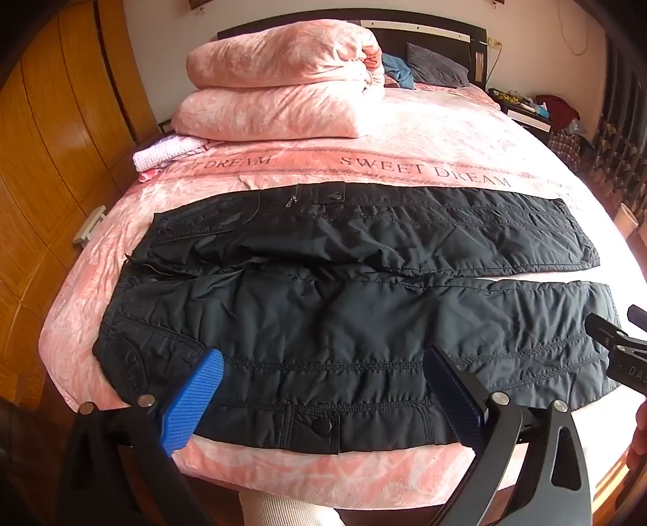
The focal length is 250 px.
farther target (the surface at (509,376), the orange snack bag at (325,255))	Not visible
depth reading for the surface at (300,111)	21.2 in
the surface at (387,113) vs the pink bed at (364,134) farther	The surface at (387,113)
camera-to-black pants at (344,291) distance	11.4 in
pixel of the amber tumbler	Not in this picture
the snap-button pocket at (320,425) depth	8.2 in
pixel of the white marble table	Not in this picture
